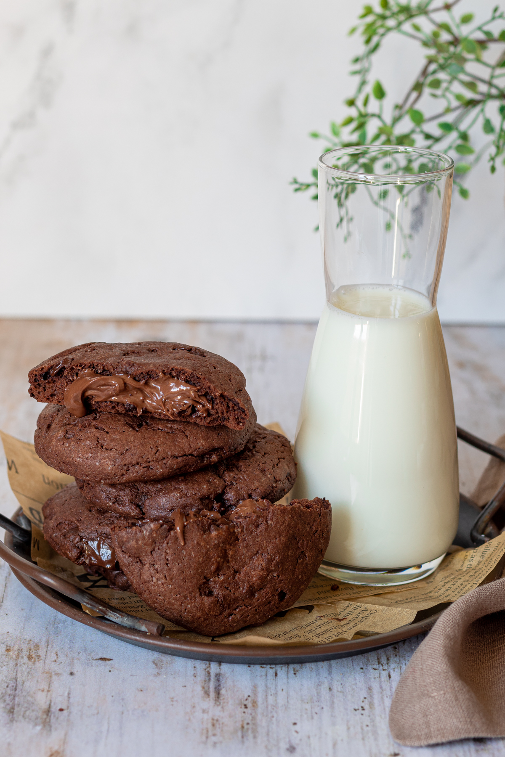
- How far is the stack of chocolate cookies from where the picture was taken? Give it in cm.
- 41.2 centimetres
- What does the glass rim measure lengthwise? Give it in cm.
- 5.2 centimetres
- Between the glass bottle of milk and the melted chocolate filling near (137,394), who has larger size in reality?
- the glass bottle of milk
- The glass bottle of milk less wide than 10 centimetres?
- yes
